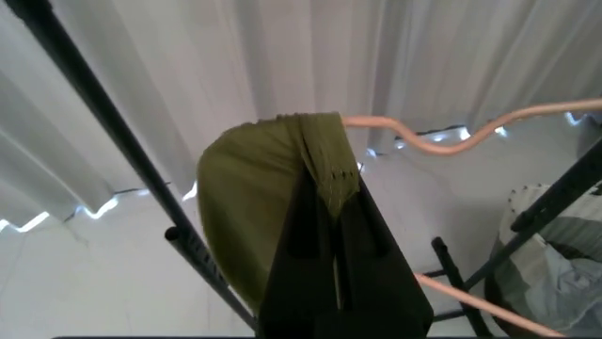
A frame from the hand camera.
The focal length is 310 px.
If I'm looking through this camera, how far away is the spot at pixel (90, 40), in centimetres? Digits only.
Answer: 84.9
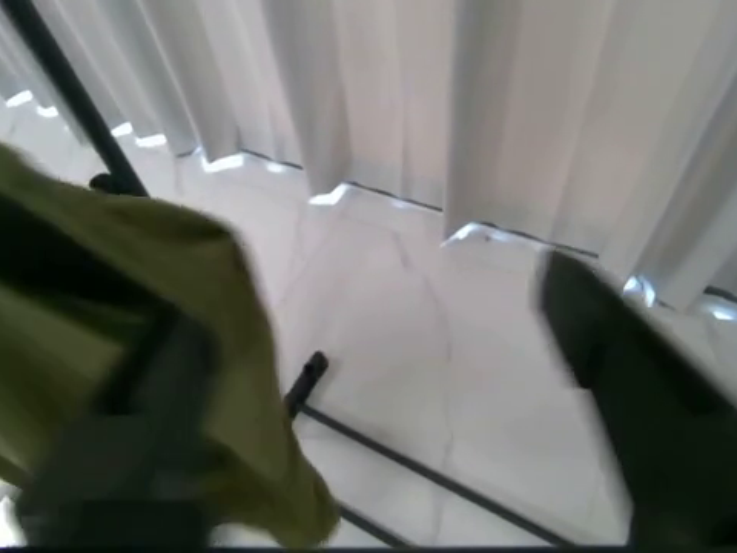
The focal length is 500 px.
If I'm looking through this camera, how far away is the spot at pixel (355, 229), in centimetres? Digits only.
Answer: 141.1
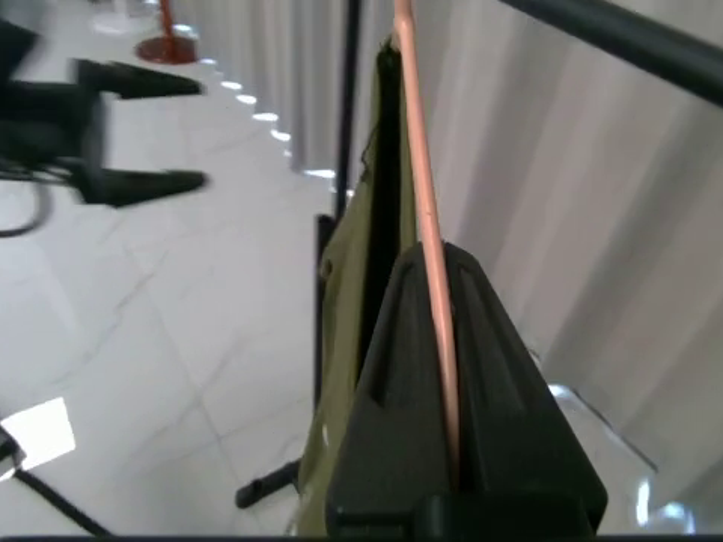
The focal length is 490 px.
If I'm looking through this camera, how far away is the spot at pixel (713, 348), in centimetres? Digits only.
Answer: 99.7
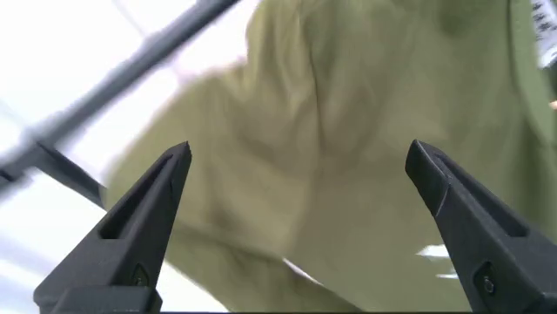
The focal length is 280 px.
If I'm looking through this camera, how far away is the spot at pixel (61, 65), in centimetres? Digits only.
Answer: 81.8
